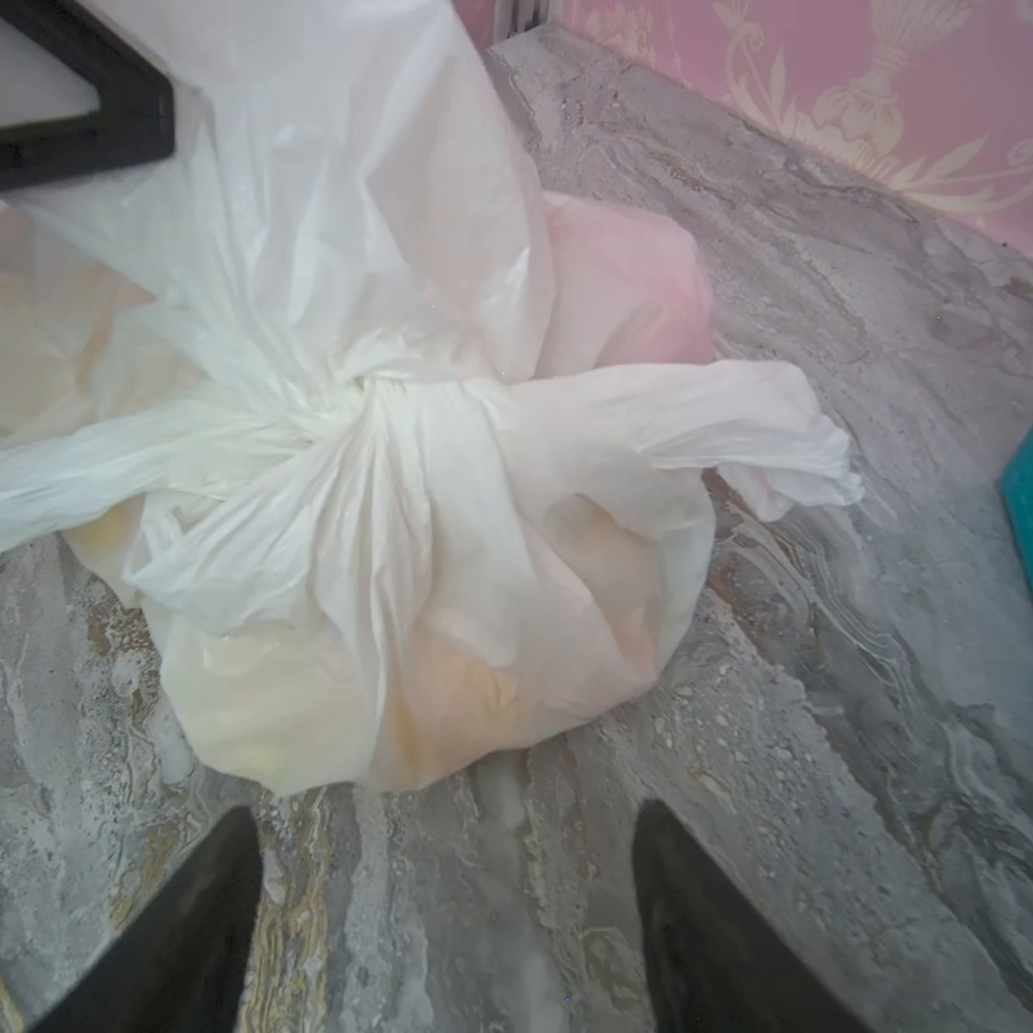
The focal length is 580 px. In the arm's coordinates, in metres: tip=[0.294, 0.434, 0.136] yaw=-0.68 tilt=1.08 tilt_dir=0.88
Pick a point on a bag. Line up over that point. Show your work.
Bag: at (337, 389)
Going straight down, the gripper lands at: (437, 891)
Offset right in the picture: about -0.024 m
Offset up in the picture: about 0.084 m
Picture right, in the arm's axes = (cos(yaw), sin(yaw)) = (cos(-0.68), sin(-0.68)) = (0.778, -0.629)
Picture up, in the arm's axes = (-sin(yaw), cos(yaw)) = (0.629, 0.778)
Move = offset right * picture right + offset up * picture up = -0.024 * (0.778, -0.629) + 0.084 * (0.629, 0.778) = (0.034, 0.080) m
New position = tip + move = (0.294, 0.434) + (0.034, 0.080) = (0.328, 0.514) m
Length of the move = sqrt(0.034^2 + 0.080^2) = 0.087 m
Already lined up (within 0.02 m)? 0.087 >= 0.02, so no
